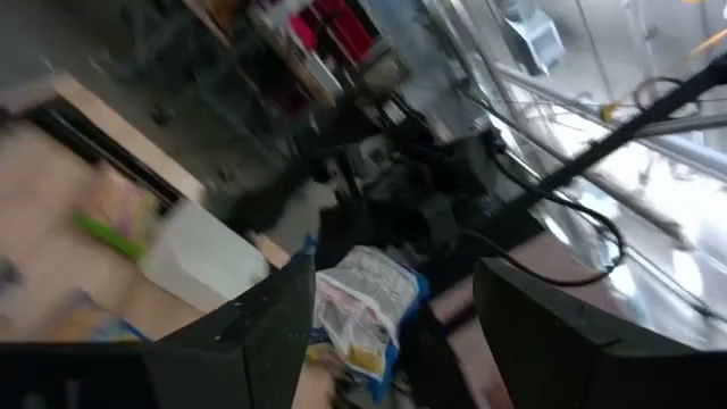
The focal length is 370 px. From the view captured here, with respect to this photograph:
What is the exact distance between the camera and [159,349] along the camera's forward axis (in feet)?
0.120

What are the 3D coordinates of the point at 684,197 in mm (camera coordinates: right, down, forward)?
(2495, -84, 2850)

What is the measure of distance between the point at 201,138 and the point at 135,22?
1096 millimetres

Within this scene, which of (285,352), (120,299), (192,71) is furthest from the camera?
(192,71)

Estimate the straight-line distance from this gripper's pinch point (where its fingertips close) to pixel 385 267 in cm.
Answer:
24.7

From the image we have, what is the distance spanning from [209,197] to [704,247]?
3.534 m

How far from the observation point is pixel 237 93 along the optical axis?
3.166 metres

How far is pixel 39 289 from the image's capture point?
433 millimetres

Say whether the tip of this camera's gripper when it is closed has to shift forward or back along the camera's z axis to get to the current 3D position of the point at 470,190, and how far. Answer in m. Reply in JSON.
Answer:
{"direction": "forward", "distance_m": 0.270}

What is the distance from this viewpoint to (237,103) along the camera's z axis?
10.527 ft

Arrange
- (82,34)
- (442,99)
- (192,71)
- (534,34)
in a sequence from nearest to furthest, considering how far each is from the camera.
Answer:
(82,34) → (192,71) → (534,34) → (442,99)

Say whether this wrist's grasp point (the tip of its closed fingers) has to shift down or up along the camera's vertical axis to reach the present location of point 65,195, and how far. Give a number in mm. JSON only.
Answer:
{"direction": "up", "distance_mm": 37}

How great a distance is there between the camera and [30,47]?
6.341ft

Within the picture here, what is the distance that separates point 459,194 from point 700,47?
327.7 cm

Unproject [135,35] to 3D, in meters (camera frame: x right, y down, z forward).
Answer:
(-1.838, -1.373, 2.904)

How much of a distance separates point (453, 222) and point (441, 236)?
0.81 inches

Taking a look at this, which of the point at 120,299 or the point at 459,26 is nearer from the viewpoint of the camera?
the point at 120,299

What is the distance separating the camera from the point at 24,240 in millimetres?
455

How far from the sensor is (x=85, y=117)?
66.2cm

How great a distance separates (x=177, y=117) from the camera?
2763mm

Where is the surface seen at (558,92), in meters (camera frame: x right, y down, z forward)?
(2.248, -1.348, 4.270)

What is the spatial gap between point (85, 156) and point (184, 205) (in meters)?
0.180

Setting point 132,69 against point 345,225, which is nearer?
point 345,225

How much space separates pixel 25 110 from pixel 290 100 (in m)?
2.670

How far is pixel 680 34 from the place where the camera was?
2602 mm

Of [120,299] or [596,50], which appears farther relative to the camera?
[596,50]

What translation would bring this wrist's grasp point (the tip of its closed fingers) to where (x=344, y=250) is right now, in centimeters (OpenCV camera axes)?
(-2.9, 2.0, 22.5)
